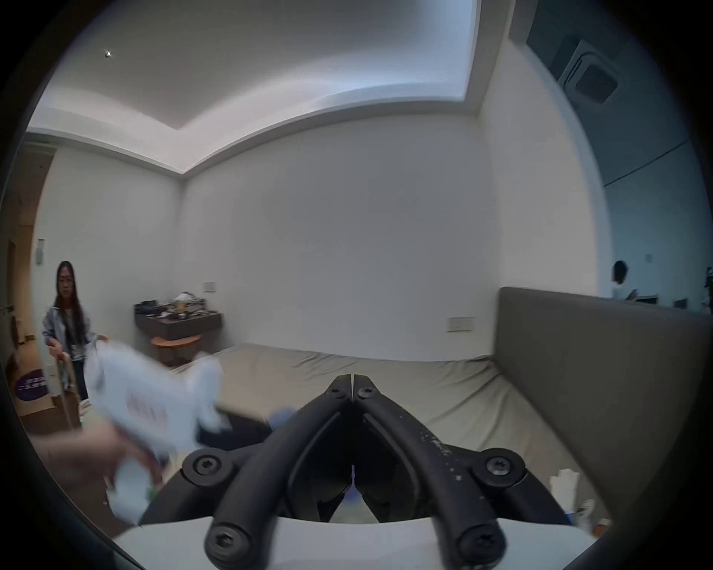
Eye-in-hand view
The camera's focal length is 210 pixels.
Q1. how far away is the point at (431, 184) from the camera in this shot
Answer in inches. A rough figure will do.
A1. 50 inches from the camera.

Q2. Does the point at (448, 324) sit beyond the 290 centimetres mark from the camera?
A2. No.

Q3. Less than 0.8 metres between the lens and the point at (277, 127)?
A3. No.

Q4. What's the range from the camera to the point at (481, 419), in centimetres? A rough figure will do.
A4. I'd estimate 65 centimetres.

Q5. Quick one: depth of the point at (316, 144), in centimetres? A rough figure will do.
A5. It's about 148 centimetres away.

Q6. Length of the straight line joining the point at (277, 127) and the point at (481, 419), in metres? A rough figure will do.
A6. Looks like 2.36 metres.

